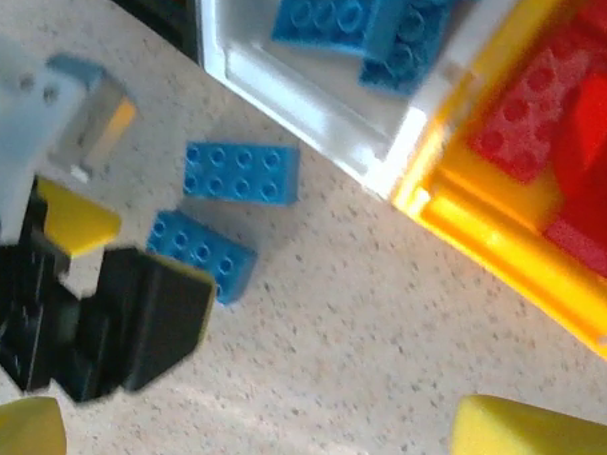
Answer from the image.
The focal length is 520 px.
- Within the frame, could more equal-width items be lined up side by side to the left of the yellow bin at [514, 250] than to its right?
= yes
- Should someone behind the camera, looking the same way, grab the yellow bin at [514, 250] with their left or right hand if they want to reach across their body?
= left
